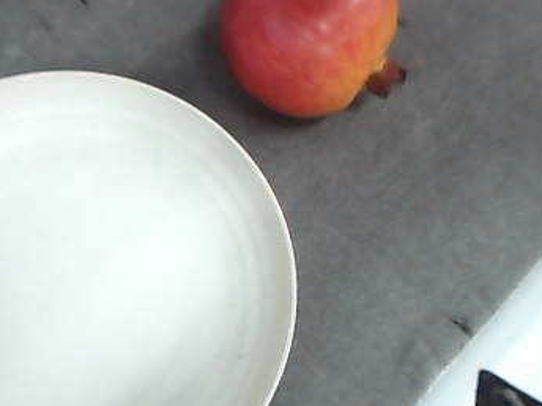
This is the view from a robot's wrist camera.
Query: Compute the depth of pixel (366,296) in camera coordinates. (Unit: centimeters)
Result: 33.2 centimeters
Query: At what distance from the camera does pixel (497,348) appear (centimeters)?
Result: 32.8 centimeters
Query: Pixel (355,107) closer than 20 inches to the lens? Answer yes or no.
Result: yes
